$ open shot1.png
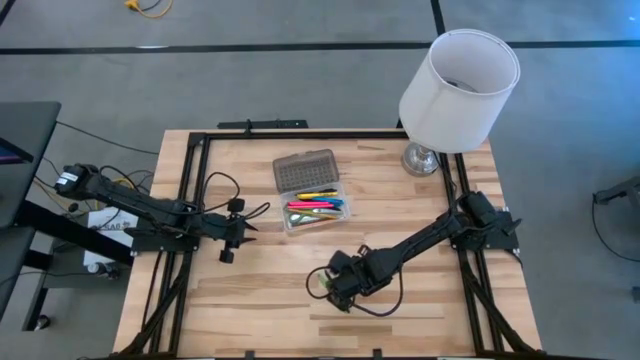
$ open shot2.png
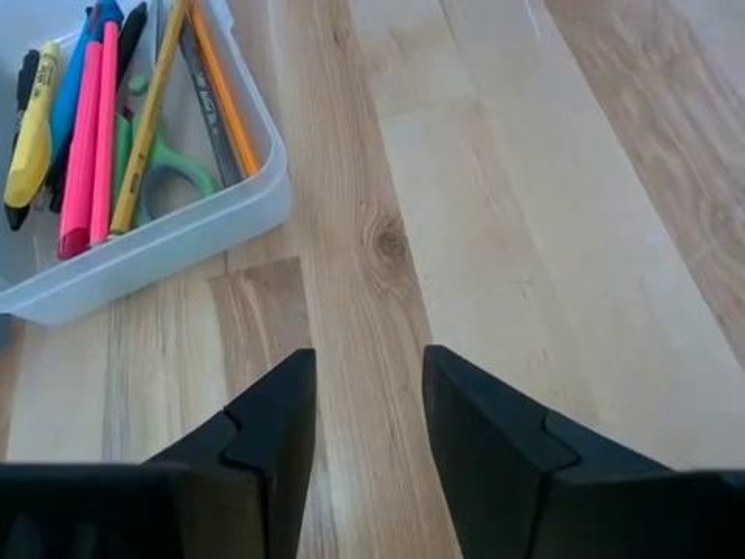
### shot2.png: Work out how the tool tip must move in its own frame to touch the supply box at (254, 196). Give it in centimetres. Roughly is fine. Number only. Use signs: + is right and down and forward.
[-4, -2, 9]

